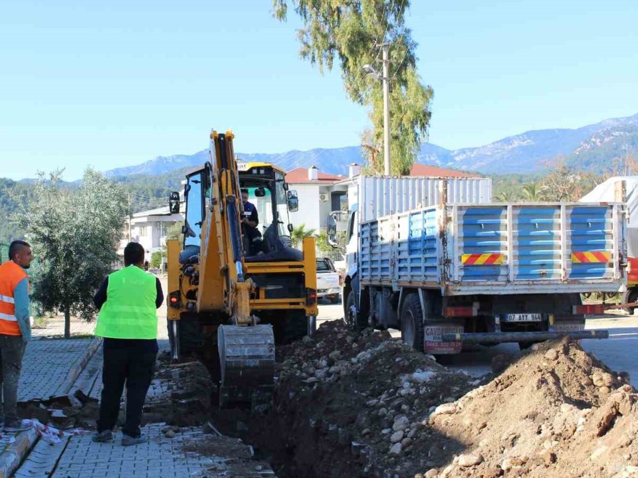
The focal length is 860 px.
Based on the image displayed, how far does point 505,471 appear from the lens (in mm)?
5827

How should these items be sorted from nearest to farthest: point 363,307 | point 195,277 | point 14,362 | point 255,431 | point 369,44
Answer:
1. point 14,362
2. point 255,431
3. point 195,277
4. point 363,307
5. point 369,44

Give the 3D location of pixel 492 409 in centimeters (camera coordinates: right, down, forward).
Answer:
(140, 138, 706)

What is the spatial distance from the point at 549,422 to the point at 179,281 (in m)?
7.18

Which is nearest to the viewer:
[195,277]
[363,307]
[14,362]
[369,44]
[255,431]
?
[14,362]

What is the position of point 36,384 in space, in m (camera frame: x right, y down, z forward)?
(-3.81, 1.96, 11.47)

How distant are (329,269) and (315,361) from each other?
21827 millimetres

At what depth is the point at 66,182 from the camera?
23.0 metres

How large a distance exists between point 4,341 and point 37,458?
1.20 metres

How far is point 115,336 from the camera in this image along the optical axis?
791 centimetres

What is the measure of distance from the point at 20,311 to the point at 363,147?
126 feet

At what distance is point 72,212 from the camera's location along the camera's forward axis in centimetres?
2131

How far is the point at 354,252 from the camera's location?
18.8 metres

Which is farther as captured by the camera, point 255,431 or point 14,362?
point 255,431

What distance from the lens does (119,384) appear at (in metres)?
8.11

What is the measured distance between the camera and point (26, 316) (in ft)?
25.9

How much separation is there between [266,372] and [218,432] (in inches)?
31.5

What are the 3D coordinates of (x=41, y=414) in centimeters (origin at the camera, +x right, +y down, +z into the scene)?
(-298, 189, 913)

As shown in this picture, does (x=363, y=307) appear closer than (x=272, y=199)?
No

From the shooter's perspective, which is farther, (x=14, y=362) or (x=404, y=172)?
(x=404, y=172)

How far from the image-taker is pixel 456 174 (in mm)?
79836

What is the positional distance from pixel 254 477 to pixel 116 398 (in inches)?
75.1

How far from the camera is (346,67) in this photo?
136 feet
